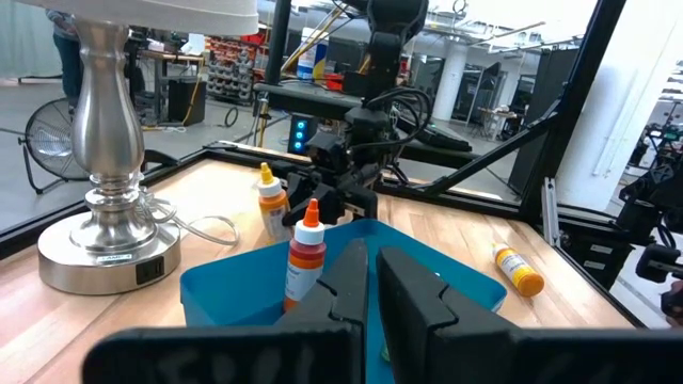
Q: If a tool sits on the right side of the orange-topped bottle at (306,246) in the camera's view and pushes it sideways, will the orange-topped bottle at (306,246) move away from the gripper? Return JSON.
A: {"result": "yes"}
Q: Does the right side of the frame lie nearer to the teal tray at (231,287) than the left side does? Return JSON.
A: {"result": "no"}
